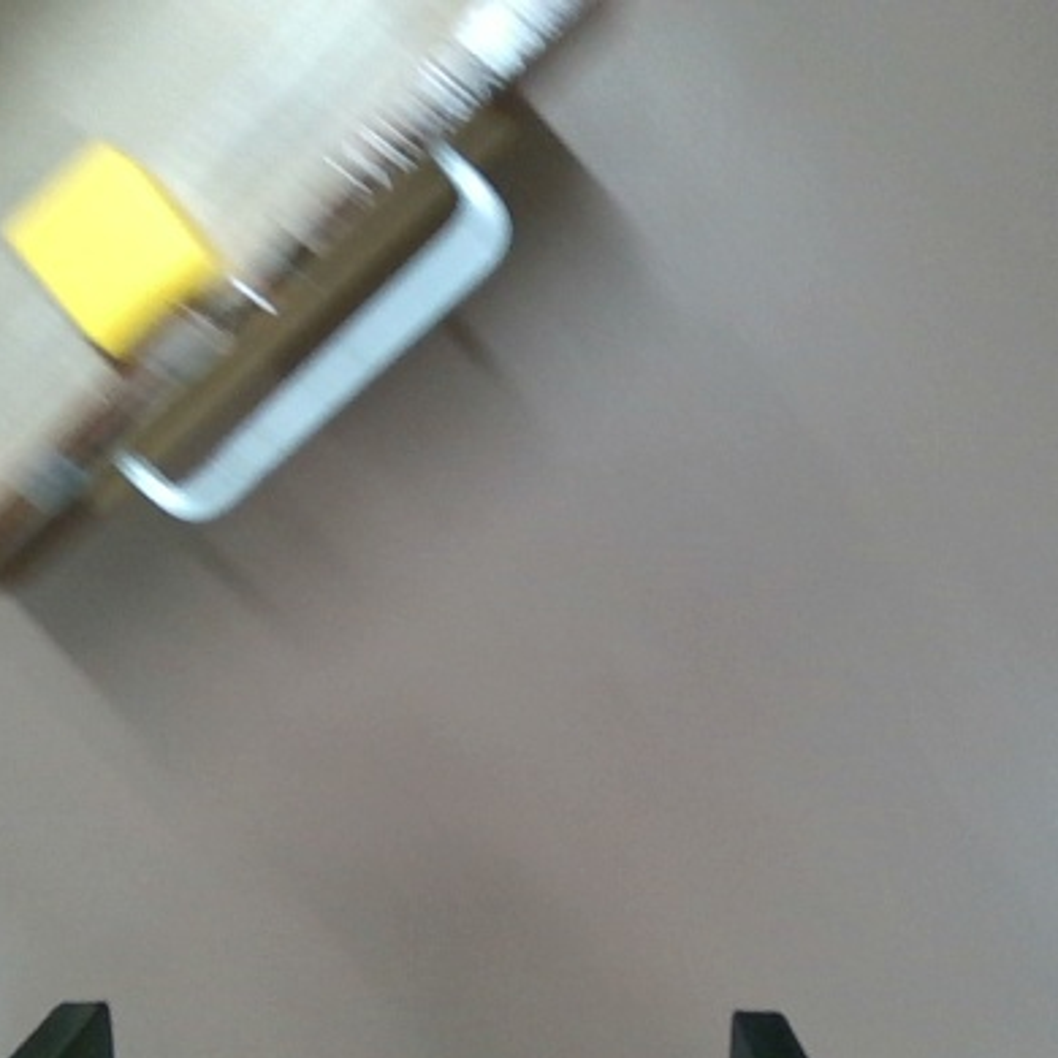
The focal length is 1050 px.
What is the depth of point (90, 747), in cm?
56.2
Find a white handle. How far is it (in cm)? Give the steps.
Position in the image: (473, 242)
Edges: (159, 506), (490, 186)
Apparent span = sqrt((490 - 159)^2 + (506 - 186)^2) = 460 px
Real span: about 16.5 cm
Distance = focal length * real span / apparent span = 1050 * 16.5 / 460 = 37.7 cm
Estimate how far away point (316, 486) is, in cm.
53.4
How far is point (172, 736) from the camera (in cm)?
55.8
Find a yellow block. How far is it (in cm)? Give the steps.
Position in the image: (104, 237)
Edges: (56, 295), (169, 198)
Apparent span = sqrt((169 - 56)^2 + (295 - 198)^2) = 149 px
Real span: about 5.1 cm
Distance = focal length * real span / apparent span = 1050 * 5.1 / 149 = 35.9 cm
